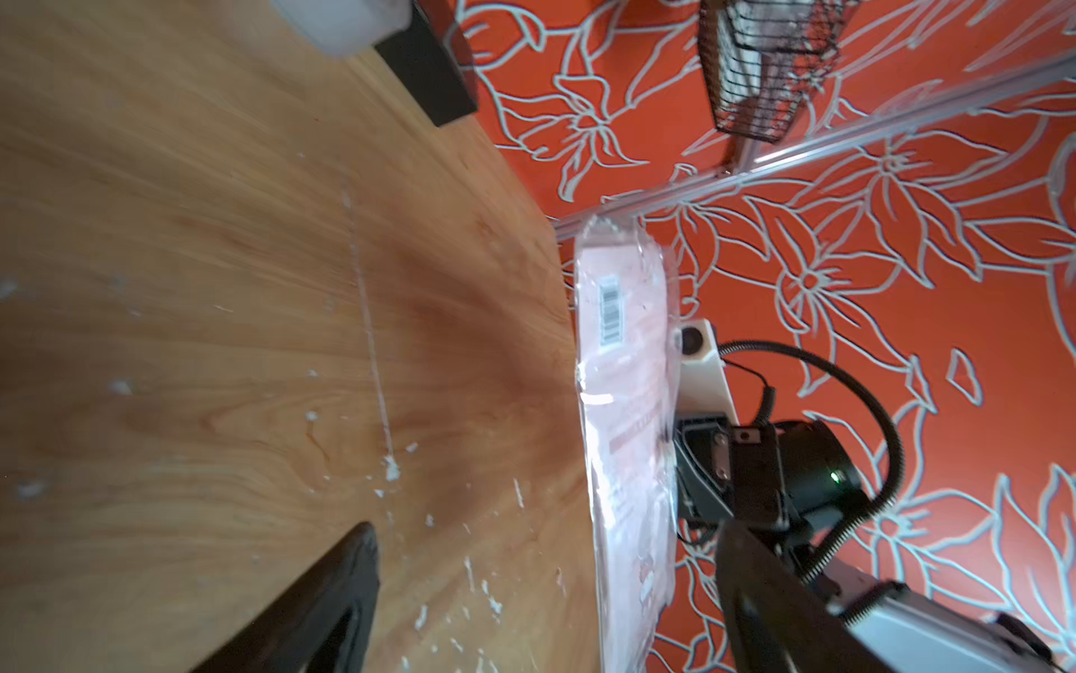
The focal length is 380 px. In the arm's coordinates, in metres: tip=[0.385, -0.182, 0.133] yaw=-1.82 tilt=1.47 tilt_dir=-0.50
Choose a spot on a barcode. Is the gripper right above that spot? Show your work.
Barcode: at (611, 312)
Spot straight below the gripper: (219, 592)
Error right in the picture ≈ 0.010 m
Error up in the picture ≈ 0.082 m
Picture right, in the arm's axes = (cos(yaw), sin(yaw)) = (cos(-1.82), sin(-1.82)) = (-0.247, -0.969)
Picture up, in the arm's axes = (-sin(yaw), cos(yaw)) = (0.969, -0.247)
Move = error right × picture right + error up × picture up = 0.010 × (-0.247, -0.969) + 0.082 × (0.969, -0.247) = (0.077, -0.030) m
Goal = tip + move = (0.385, -0.182) + (0.077, -0.030) = (0.462, -0.212) m
Length of the move = √(0.077² + (-0.030)²) = 0.083 m
Lined up (within 0.02 m)? 0.083 ≥ 0.02, so no
